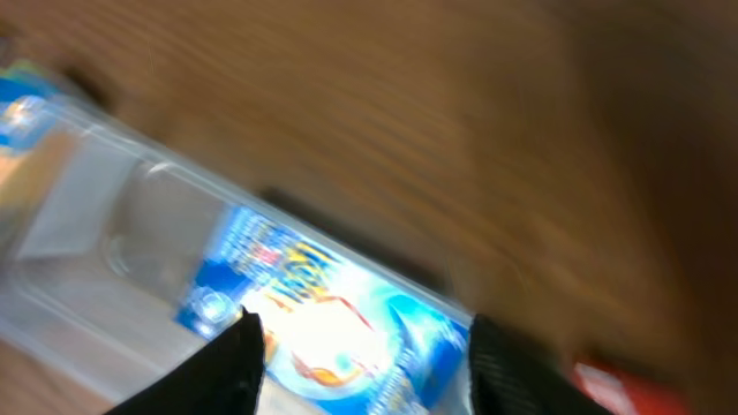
Q: I want to know how far the container at 104,241 is from the camera. I need it in inches. Number only.
A: 12.2
Q: Estimate how far the spot at pixel 469,316 lies from the container at 104,241 in the physical scene. I need it in inches. Number only.
A: 11.9
Q: What depth does the camera see the spot at pixel 70,289 at (inches)? Number only.
A: 12.3
Q: Estimate the distance from the camera to the spot at pixel 53,325. I need it in inches. Number only.
A: 12.3
Q: Estimate how far from the lens the spot at pixel 406,316 is. I need it in inches. Number only.
A: 10.1
Q: Say how far the spot at pixel 355,238 is from the spot at pixel 70,289. I need it in inches. Number only.
A: 9.6
Q: In three-dimensional space, how far apart are the spot at pixel 406,316 and the spot at pixel 358,244 (inches)? Number only.
A: 2.6
Q: Say the depth of the spot at pixel 355,238. I need it in inches. Number only.
A: 11.5
